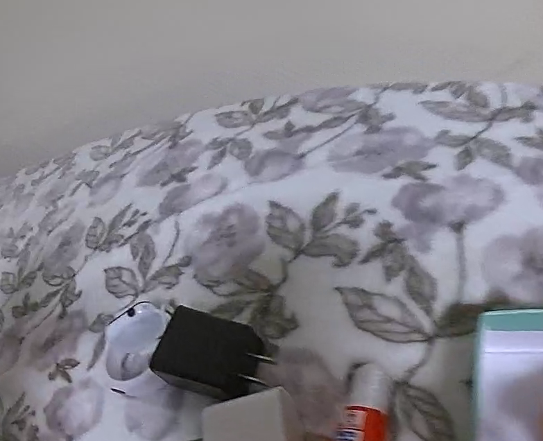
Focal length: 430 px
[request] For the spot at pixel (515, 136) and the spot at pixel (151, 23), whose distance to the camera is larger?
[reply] the spot at pixel (151, 23)
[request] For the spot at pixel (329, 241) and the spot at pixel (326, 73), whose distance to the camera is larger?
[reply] the spot at pixel (326, 73)
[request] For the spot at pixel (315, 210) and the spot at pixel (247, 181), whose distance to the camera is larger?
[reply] the spot at pixel (247, 181)
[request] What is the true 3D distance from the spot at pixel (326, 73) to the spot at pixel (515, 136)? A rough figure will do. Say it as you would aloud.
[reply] eight inches
